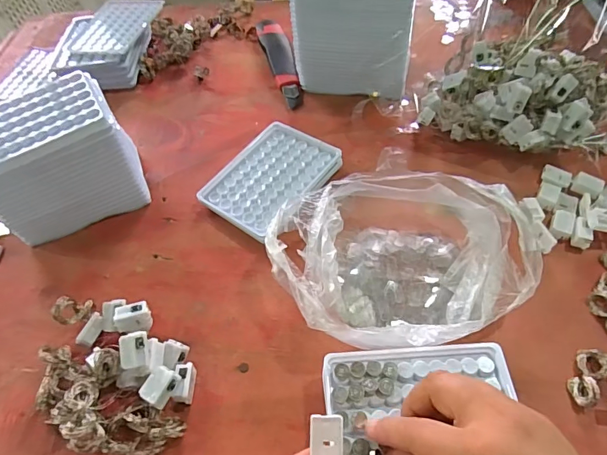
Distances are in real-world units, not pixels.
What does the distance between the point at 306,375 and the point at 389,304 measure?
0.09 metres

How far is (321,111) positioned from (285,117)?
4.5cm

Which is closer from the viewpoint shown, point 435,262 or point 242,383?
point 242,383

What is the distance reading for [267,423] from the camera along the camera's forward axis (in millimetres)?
330

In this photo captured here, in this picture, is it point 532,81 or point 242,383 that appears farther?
point 532,81

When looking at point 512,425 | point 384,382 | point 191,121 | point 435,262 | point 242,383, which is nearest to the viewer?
point 512,425

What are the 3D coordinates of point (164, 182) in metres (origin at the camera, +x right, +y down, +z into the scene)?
(-0.154, -0.050, 0.478)

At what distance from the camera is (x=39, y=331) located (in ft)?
1.25

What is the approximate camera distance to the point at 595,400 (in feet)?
1.02

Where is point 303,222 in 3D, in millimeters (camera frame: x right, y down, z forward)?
(0, -4, 353)

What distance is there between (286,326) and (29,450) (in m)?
0.21

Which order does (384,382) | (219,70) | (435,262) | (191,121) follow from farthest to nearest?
(219,70) → (191,121) → (435,262) → (384,382)

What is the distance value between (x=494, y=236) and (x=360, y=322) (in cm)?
13.2

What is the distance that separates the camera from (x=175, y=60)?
0.59 metres

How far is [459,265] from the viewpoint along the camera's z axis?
1.252 feet

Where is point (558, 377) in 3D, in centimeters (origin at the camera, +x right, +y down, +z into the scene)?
(19.7, 11.6, 33.3)

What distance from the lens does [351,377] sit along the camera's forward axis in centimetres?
31.0

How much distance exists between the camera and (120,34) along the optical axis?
0.57m

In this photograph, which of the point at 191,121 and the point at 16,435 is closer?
the point at 16,435

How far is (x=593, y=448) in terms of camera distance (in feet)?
1.00

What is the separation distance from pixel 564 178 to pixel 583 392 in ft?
0.70

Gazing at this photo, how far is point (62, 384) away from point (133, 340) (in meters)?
0.08

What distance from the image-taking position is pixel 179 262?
0.42 m
